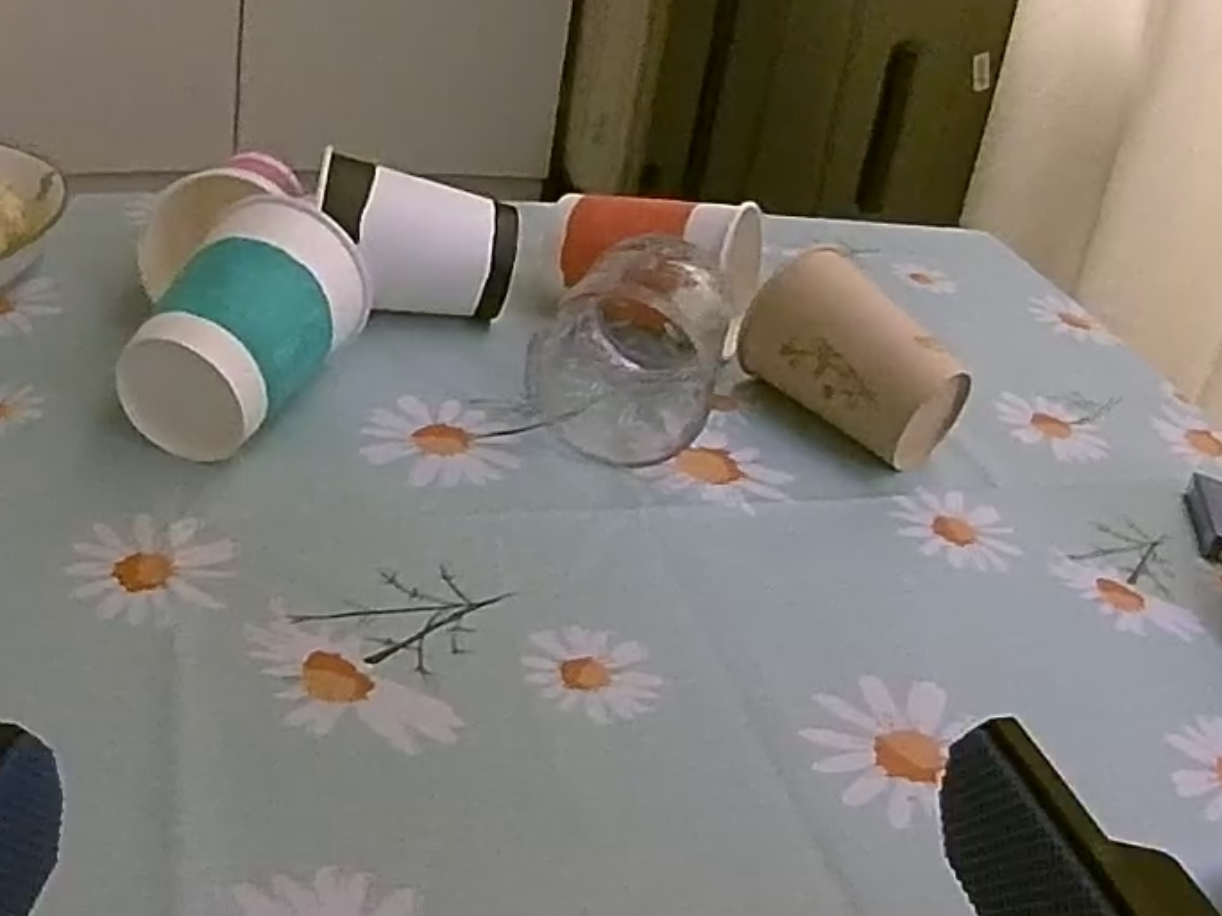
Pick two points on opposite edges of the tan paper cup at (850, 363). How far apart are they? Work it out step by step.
Real span ≈ 6.0 cm
Edge pixels: (814, 417), (892, 301)
Span in pixels = √((892 − 814)² + (417 − 301)²) = 140 px
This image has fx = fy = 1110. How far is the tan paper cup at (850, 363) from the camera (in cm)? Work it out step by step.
Depth = focal length × real span / span in pixels = 1110 × 6.0 / 140 = 47.6 cm
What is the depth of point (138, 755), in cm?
28.0
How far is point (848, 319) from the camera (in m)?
0.448
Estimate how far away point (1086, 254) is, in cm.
120.3
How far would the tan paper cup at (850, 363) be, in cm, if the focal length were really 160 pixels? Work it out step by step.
Depth = focal length × real span / span in pixels = 160 × 6.0 / 140 = 6.9 cm
